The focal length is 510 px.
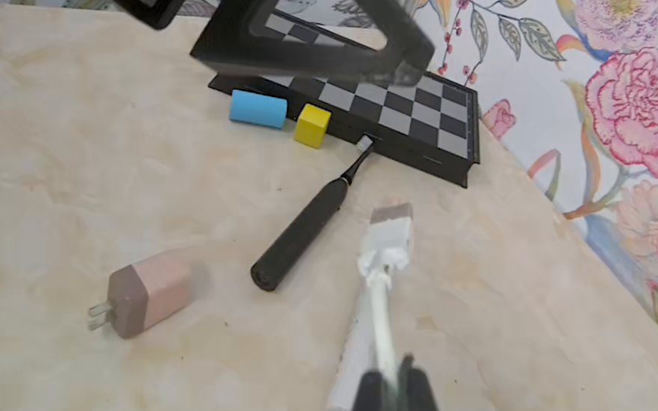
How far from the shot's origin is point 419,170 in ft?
1.886

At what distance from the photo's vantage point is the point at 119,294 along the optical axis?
35.6 cm

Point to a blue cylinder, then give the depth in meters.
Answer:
(257, 107), 0.531 meters

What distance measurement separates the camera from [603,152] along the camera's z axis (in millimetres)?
561

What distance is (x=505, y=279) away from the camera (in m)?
0.498

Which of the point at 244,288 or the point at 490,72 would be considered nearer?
the point at 244,288

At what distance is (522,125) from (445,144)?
171 millimetres

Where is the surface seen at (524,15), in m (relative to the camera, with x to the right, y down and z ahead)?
(0.266, -0.240, 0.629)

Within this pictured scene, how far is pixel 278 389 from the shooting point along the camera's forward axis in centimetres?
37.4

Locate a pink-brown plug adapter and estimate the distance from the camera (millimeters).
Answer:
(147, 292), 351 millimeters

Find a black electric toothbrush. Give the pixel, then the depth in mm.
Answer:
[310, 226], 449 mm

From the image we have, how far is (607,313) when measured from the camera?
0.505 m

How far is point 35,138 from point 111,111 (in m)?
0.069

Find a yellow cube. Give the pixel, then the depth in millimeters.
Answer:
(312, 125), 533 millimeters

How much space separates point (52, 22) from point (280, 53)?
531mm

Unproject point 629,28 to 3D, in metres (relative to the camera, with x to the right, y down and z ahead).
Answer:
(0.338, -0.184, 0.508)

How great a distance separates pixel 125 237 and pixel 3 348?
0.328 ft

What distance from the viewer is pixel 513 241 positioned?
0.538m

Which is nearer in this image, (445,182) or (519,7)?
(445,182)

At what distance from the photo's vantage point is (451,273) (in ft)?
1.595

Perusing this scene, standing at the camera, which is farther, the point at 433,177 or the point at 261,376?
the point at 433,177
